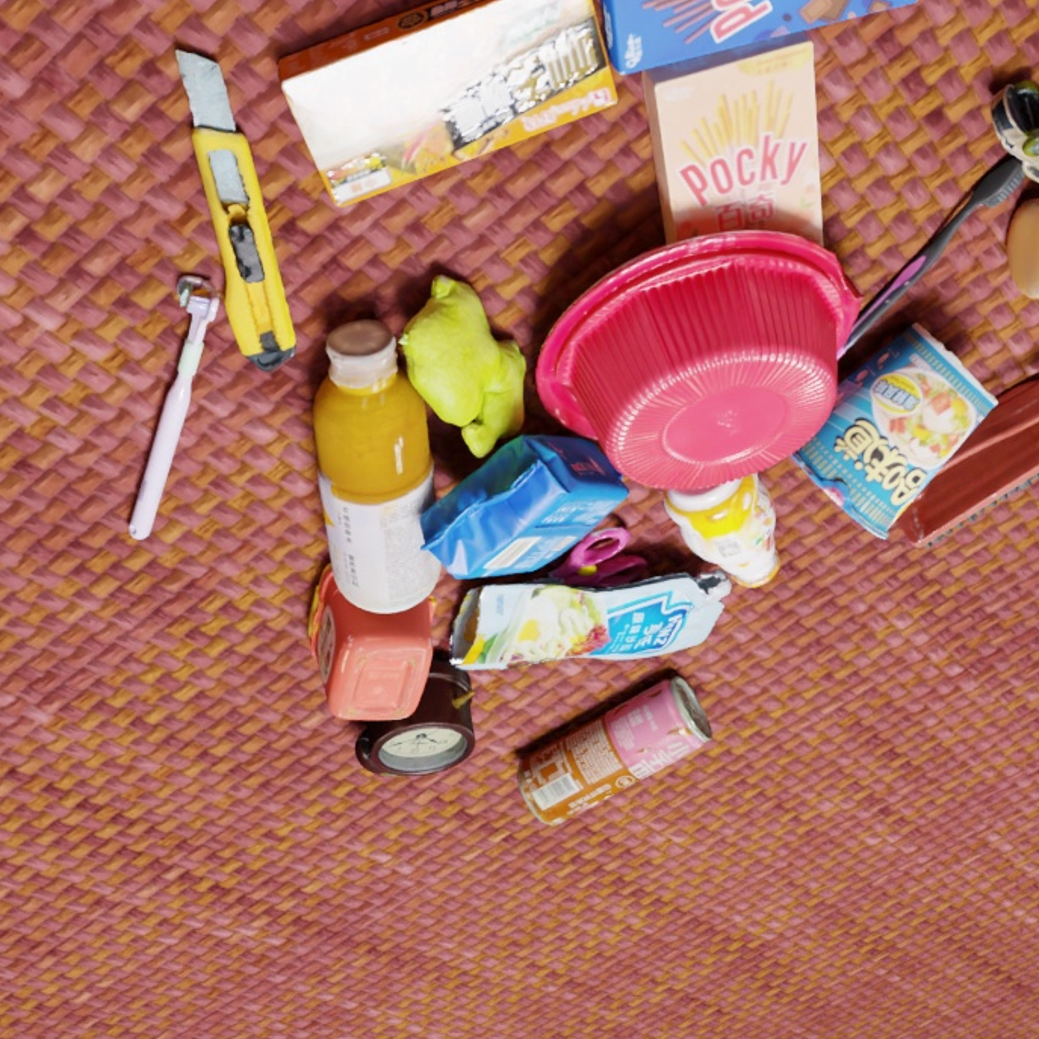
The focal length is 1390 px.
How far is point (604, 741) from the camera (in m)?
1.038
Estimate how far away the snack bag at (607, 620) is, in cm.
96.1
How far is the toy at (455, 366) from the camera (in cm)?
78.0
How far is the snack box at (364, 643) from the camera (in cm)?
90.8
